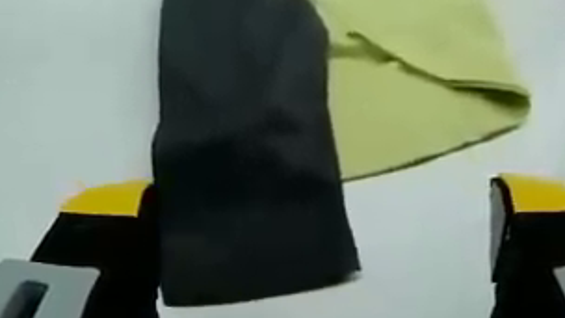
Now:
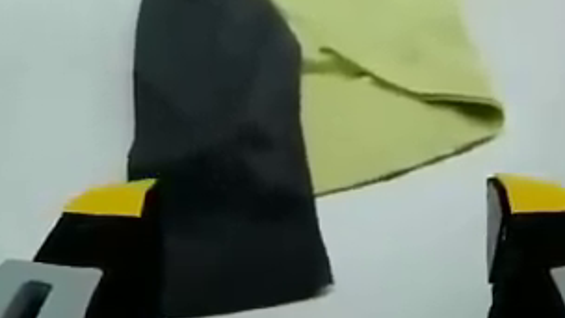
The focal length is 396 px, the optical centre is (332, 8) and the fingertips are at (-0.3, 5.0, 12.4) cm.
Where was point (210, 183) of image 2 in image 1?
[236, 167]
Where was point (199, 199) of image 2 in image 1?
[216, 188]
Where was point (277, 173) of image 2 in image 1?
[303, 158]
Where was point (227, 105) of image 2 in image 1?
[253, 89]
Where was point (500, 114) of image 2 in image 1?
[527, 101]
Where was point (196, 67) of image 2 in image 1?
[221, 52]
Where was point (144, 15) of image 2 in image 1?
[168, 1]
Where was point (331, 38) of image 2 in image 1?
[358, 23]
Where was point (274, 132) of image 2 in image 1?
[299, 117]
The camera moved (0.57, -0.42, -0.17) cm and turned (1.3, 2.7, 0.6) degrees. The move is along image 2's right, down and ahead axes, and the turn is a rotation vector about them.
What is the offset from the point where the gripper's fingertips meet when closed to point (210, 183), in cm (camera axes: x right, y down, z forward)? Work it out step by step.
In image 1: (236, 167)
Lens distortion: too large to triangulate
Estimated depth ~ 17.2 cm
Right of the camera ~ -5.9 cm
Down from the camera ~ 8.4 cm
Offset = (right, down, depth) - fingertips = (-5.9, 8.4, 17.2) - (-0.3, 5.0, 12.4) = (-5.6, 3.4, 4.8) cm
Is that point where the fingertips would close? no
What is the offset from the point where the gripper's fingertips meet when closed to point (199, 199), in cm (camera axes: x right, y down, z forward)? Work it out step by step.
In image 1: (216, 188)
Lens distortion: too large to triangulate
Estimated depth ~ 16.5 cm
Right of the camera ~ -6.3 cm
Down from the camera ~ 9.1 cm
Offset = (right, down, depth) - fingertips = (-6.3, 9.1, 16.5) - (-0.3, 5.0, 12.4) = (-6.0, 4.1, 4.1) cm
Is that point where the fingertips would close? no
